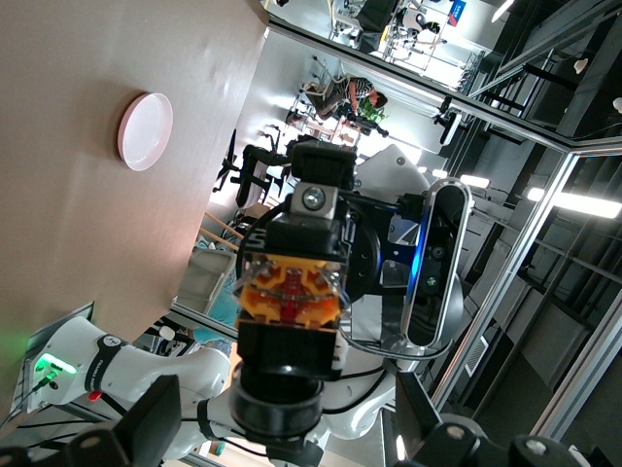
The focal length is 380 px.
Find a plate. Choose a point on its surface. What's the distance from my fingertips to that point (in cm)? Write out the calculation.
Where the fingertips would meet: at (290, 380), depth ≈ 16.4 cm
Plate: at (146, 126), depth ≈ 83.6 cm
Forward = object depth − fingertip depth = 83.6 − 16.4 = 67.2 cm
Right of the fingertips ≈ -36.5 cm
Down from the fingertips ≈ -30.9 cm
Straight-line distance = √(forward² + right² + down²) = √(67.2² + (-36.5)² + (-30.9)²) = 82.5 cm
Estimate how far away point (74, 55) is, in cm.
58.9
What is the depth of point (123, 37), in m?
0.68
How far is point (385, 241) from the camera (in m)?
0.23
